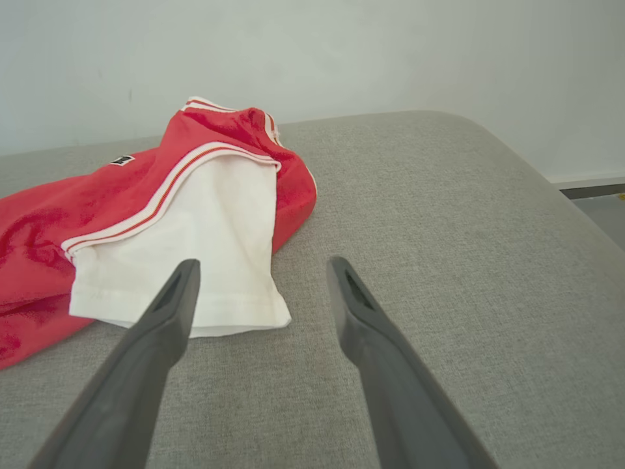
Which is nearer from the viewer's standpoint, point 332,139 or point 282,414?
point 282,414

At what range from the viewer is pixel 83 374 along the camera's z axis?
168mm

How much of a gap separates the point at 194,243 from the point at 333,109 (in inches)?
17.55

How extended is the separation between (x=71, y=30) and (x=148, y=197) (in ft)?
1.289

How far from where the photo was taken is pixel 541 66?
587 millimetres

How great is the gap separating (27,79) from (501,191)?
25.08 inches

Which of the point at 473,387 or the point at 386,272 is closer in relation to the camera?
the point at 473,387

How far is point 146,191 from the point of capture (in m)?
0.211

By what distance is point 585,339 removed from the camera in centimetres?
21.5

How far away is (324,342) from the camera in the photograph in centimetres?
19.5

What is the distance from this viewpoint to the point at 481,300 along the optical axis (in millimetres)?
228

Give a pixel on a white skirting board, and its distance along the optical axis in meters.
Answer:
(612, 176), 0.805 meters

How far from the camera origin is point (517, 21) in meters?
0.532

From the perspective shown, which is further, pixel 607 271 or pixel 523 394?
pixel 607 271

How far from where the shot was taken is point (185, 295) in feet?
0.291

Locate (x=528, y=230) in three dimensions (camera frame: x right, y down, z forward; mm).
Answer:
(178, -3, 284)

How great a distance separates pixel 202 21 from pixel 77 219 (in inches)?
14.84

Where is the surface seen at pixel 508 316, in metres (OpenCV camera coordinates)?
(0.129, 0.055, 0.221)
